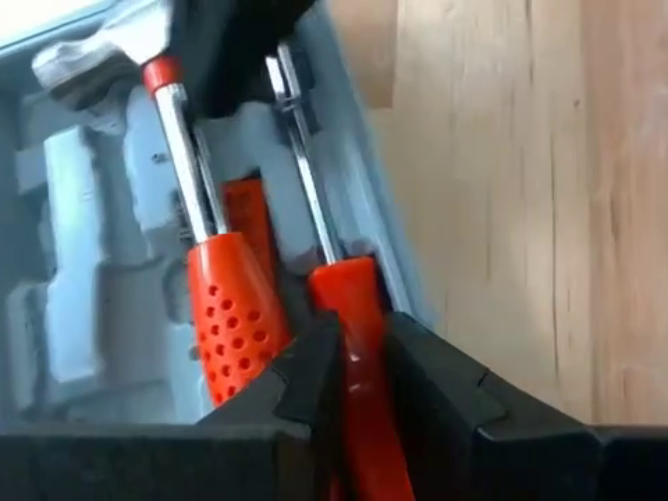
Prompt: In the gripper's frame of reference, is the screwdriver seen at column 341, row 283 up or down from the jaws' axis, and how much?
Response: Target offset 1.4 cm up.

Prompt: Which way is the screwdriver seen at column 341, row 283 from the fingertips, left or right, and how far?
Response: Approximately 0.5 cm to the left.

